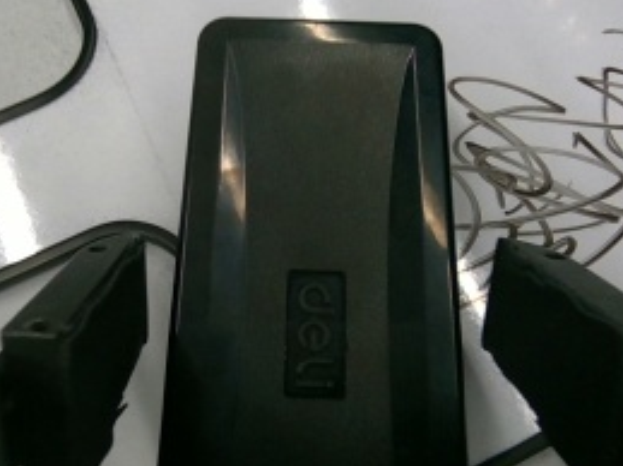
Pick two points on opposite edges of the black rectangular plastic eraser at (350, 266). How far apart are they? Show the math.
Actual size ≈ 4.8 cm
Endpoints: (176, 266), (453, 266)
Size in the image = 453 - 176 = 277 px
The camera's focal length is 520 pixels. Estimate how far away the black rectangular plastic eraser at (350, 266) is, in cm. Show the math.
Distance from the camera = focal length · actual size / size in the image = 520 · 4.8 / 277 = 9.0 cm
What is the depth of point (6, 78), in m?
0.138
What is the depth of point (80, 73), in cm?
13.4
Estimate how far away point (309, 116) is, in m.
0.098
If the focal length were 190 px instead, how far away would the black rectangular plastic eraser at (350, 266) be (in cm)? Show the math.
Distance from the camera = focal length · actual size / size in the image = 190 · 4.8 / 277 = 3.3 cm
